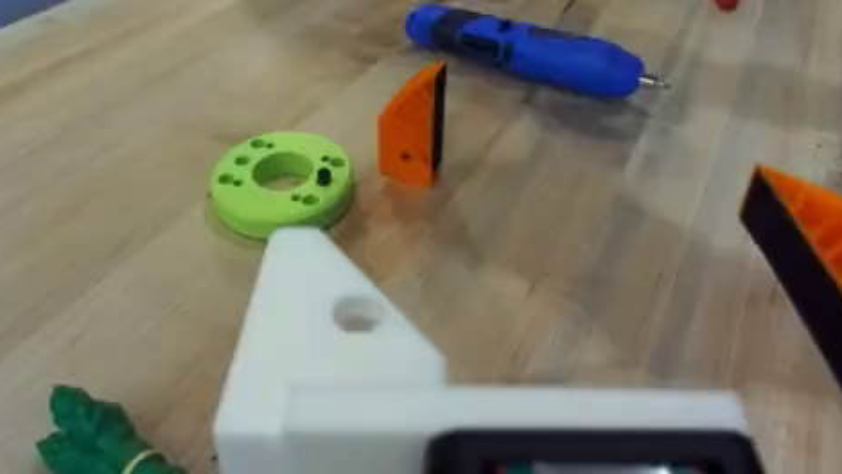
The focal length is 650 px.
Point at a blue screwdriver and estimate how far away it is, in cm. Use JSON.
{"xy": [530, 47], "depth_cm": 52.6}
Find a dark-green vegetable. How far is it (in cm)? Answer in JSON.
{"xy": [88, 430], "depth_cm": 26.6}
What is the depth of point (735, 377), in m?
0.332
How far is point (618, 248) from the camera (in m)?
0.400
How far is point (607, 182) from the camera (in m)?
0.451
